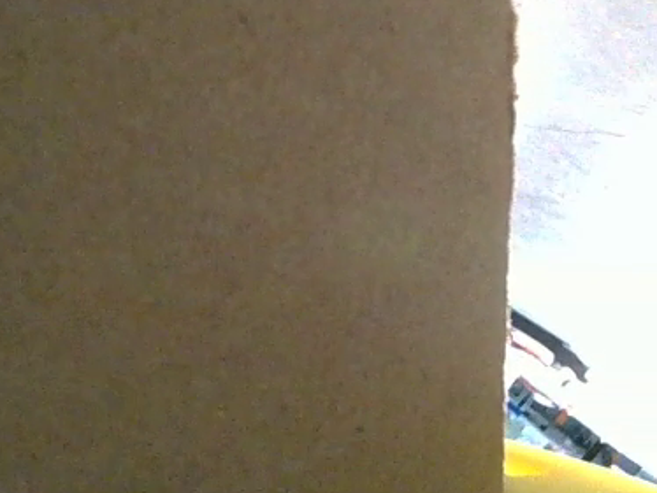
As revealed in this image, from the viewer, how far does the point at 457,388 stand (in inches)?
2.50

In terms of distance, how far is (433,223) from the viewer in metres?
0.06

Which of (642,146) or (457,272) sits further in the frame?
(642,146)

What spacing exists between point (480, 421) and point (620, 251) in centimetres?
17.0

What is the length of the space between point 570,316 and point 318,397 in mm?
347

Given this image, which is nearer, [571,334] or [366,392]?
[366,392]

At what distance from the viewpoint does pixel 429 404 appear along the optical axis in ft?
0.20

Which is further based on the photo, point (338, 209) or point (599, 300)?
point (599, 300)

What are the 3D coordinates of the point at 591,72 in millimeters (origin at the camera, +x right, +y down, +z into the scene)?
(49, -32, 131)

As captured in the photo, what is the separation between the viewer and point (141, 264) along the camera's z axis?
0.05m

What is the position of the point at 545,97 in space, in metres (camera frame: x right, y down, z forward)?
(0.047, -0.033, 0.155)

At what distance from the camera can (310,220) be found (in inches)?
2.06

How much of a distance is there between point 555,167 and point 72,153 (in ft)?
0.54

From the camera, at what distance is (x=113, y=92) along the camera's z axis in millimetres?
44

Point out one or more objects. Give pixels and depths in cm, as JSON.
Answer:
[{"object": "cardboard", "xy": [144, 130], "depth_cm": 4.5}]

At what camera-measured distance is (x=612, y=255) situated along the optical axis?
0.745 feet

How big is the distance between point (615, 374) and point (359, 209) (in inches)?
17.31

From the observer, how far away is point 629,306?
0.27m
